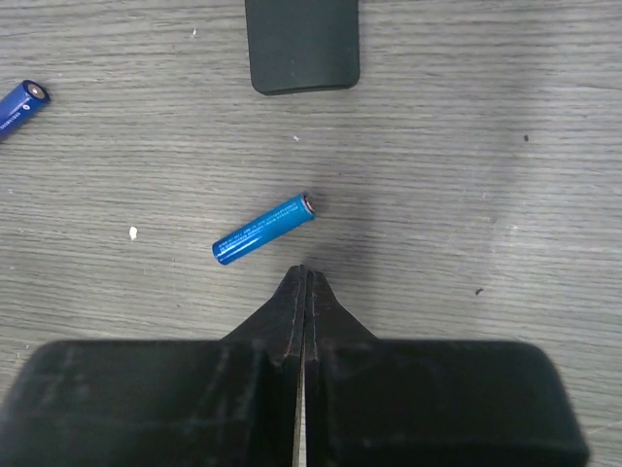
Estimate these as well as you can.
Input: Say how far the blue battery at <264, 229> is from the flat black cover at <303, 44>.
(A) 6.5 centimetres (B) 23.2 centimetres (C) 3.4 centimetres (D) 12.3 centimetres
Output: (A)
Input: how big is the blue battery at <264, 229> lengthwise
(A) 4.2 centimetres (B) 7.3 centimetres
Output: (A)
